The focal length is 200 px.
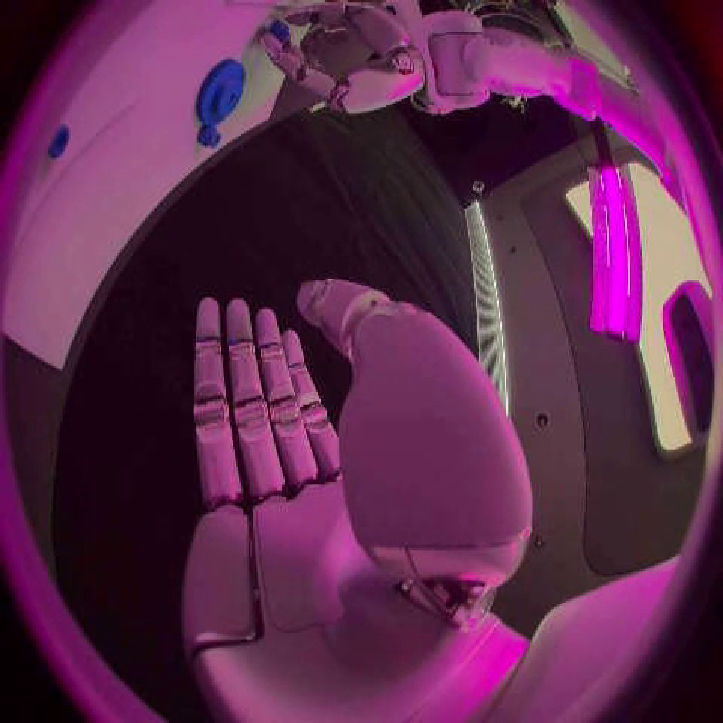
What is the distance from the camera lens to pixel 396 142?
1323 millimetres

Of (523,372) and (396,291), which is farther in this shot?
(523,372)

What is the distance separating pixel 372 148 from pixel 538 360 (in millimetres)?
1813

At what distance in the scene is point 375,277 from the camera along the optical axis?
89.2 cm

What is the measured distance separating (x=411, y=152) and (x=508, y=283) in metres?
1.411

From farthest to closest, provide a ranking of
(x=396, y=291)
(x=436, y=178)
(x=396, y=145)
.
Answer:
(x=436, y=178) → (x=396, y=145) → (x=396, y=291)

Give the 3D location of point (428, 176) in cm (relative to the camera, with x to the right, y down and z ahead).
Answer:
(72.0, -147.2, 165.7)

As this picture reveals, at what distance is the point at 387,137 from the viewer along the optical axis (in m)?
1.224

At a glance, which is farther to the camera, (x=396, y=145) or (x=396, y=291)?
(x=396, y=145)

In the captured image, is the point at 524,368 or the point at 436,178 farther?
the point at 436,178

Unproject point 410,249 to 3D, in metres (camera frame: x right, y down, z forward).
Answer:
(0.327, -0.541, 1.149)

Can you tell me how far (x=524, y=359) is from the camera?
1.424 metres

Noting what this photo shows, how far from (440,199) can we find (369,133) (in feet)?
3.419

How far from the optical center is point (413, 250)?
46.21 inches

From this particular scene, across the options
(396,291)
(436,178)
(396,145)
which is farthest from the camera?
(436,178)

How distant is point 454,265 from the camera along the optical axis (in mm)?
1654

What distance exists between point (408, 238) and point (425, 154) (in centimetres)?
143.7

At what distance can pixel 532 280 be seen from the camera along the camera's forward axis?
4.775 feet

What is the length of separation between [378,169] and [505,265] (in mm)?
1624

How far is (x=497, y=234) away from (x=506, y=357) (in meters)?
1.249

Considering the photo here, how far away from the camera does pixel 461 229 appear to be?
6.928 ft

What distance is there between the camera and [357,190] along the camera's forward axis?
35.13 inches

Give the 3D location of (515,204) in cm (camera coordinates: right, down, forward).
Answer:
(186.6, -146.6, 168.2)
